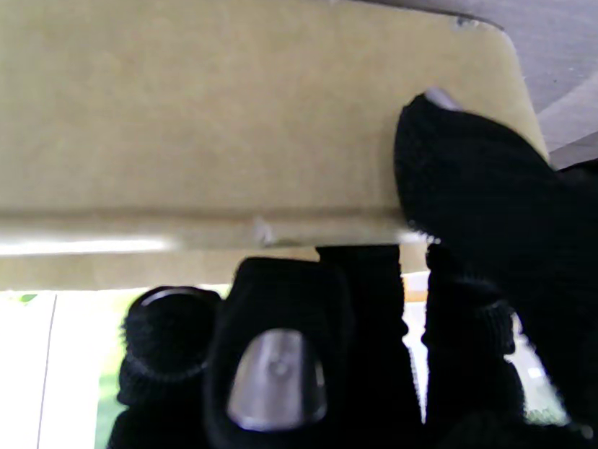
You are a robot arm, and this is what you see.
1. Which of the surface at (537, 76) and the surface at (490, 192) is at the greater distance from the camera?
the surface at (537, 76)
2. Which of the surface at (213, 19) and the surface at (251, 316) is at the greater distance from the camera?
the surface at (213, 19)
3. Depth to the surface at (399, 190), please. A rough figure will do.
approximately 3 inches
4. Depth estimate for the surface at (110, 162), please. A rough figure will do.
approximately 3 inches
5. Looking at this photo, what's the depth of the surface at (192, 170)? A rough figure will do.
approximately 3 inches
